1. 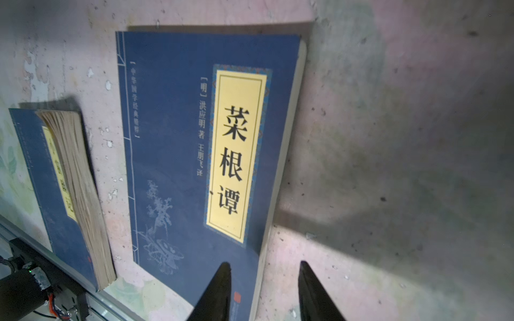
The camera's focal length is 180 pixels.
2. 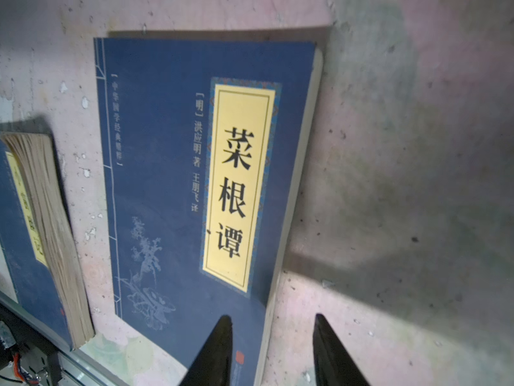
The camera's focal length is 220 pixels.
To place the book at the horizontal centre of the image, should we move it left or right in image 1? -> right
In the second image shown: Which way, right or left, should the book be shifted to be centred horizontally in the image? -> right
